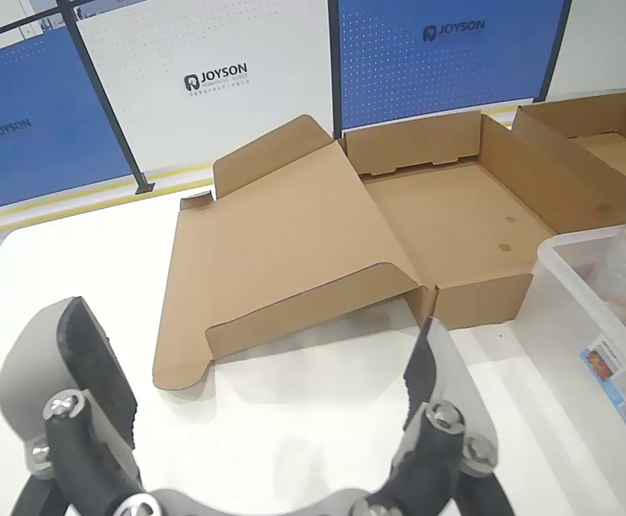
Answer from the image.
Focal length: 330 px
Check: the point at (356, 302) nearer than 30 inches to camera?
Yes
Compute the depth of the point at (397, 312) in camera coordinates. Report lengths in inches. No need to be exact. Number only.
14
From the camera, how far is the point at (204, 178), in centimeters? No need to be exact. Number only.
238
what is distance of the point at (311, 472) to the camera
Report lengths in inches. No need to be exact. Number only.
9
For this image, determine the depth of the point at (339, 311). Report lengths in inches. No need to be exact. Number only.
11
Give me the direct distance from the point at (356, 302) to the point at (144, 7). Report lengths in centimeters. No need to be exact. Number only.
233
